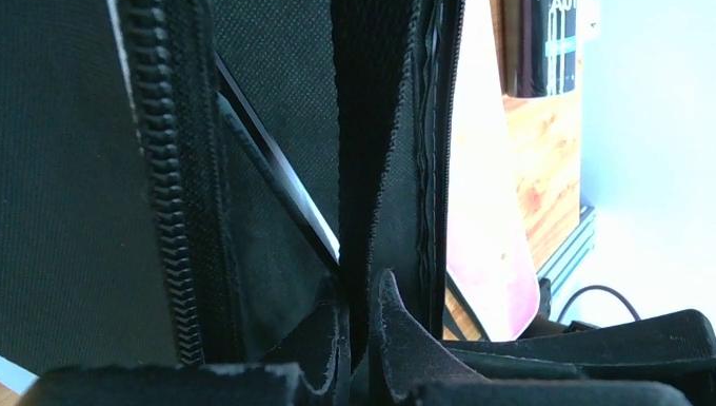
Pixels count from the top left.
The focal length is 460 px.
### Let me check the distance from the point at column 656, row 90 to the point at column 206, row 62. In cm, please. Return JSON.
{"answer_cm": 73.6}

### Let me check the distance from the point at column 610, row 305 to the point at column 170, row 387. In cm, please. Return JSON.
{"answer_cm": 94.4}

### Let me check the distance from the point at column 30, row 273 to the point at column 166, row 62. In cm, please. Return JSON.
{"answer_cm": 11.4}

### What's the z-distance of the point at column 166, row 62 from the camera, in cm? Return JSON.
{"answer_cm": 7.8}

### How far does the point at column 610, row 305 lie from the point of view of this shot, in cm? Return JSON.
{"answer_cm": 82.4}

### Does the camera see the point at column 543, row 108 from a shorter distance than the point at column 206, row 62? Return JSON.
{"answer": false}

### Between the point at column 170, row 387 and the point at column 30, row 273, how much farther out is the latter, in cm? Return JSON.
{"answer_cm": 11.7}

